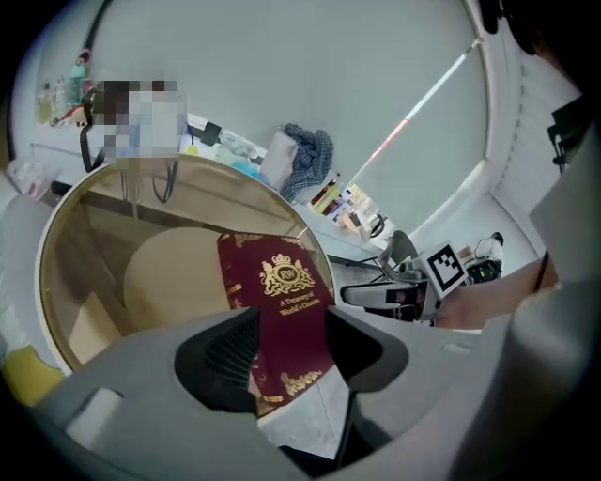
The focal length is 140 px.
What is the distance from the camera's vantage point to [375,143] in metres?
0.720

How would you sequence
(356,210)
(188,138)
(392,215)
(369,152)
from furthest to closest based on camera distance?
(392,215)
(356,210)
(369,152)
(188,138)

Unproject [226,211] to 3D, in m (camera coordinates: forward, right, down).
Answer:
(0.606, -0.334, -0.126)

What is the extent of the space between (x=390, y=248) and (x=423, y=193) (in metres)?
0.884

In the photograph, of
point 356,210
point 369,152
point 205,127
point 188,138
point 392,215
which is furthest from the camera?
point 392,215

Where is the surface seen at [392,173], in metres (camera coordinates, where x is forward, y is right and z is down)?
(0.945, 0.742, -0.523)

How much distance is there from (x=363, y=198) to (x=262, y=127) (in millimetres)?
895

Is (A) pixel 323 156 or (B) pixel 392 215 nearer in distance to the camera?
(A) pixel 323 156

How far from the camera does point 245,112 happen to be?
48.3 centimetres

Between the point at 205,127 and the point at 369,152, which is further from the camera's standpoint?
the point at 369,152

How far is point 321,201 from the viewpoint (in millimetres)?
809

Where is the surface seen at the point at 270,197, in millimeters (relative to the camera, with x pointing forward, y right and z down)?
(525, -109, -159)

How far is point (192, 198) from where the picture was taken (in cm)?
50.7

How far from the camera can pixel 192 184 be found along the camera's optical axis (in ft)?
1.499

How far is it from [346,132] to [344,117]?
0.277ft

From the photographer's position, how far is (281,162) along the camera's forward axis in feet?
1.913

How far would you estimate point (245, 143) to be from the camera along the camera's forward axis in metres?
0.550

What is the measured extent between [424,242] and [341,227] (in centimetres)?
196.9

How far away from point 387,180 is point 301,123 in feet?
2.686

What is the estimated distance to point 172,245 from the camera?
1.274 feet

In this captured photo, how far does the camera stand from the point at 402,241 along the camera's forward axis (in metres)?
1.231

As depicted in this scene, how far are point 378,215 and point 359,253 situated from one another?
16.79 inches

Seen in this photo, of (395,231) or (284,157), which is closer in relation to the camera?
(284,157)
